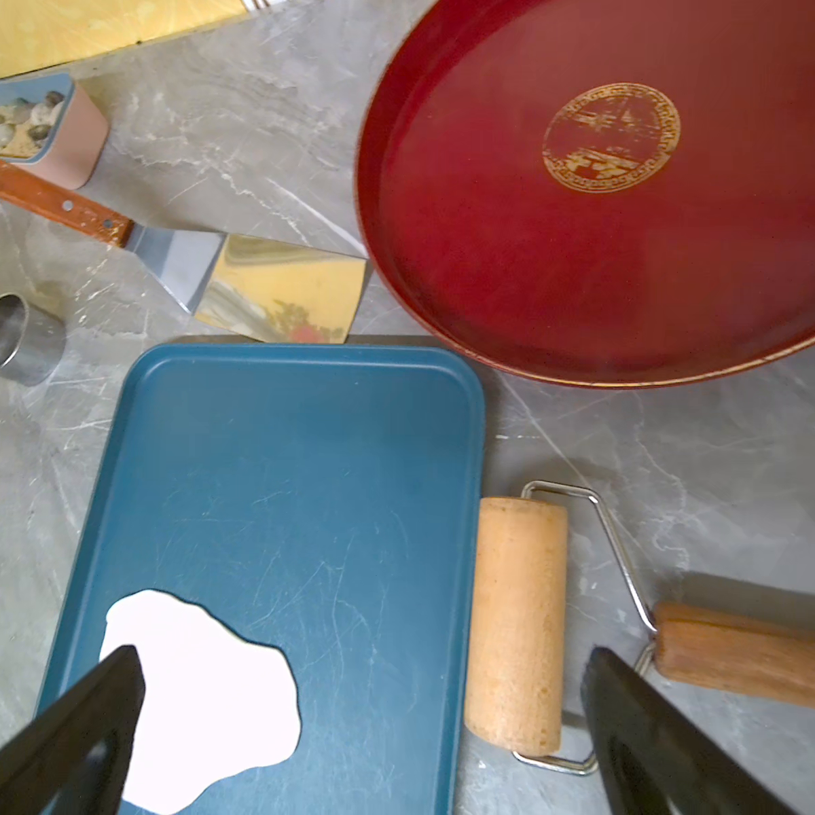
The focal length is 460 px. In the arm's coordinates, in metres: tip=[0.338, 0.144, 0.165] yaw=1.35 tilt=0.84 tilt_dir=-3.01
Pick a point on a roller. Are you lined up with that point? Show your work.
Roller: pixel (510, 677)
Spot straight below the gripper: (463, 614)
Gap right in the image ≈ 0.021 m
Gap up in the image ≈ -0.020 m
Image right, in the arm's axes = (cos(yaw), sin(yaw)) = (cos(1.35), sin(1.35)) = (0.219, 0.976)
Image up, in the arm's axes = (-sin(yaw), cos(yaw)) = (-0.976, 0.219)
Move = gap right · image right + gap up · image up = 0.021 · (0.219, 0.976) + (-0.020) · (-0.976, 0.219) = (0.024, 0.016) m
Goal = tip + move = (0.338, 0.144) + (0.024, 0.016) = (0.362, 0.160) m
Distance to move = √(0.024² + 0.016²) = 0.029 m
Lined up (within 0.02 m)? 0.029 ≥ 0.02, so no
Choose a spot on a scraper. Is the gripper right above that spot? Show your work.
Scraper: pixel (269, 290)
Spot straight below the gripper: (463, 614)
Gap right in the image ≈ -0.129 m
Gap up in the image ≈ 0.202 m
Image right, in the arm's axes = (cos(yaw), sin(yaw)) = (cos(1.35), sin(1.35)) = (0.219, 0.976)
Image up, in the arm's axes = (-sin(yaw), cos(yaw)) = (-0.976, 0.219)
Move = gap right · image right + gap up · image up = -0.129 · (0.219, 0.976) + 0.202 · (-0.976, 0.219) = (-0.225, -0.082) m
Goal = tip + move = (0.338, 0.144) + (-0.225, -0.082) = (0.113, 0.062) m
Distance to move = √((-0.225)² + (-0.082)²) = 0.239 m
Lined up (within 0.02 m)? 0.239 ≥ 0.02, so no
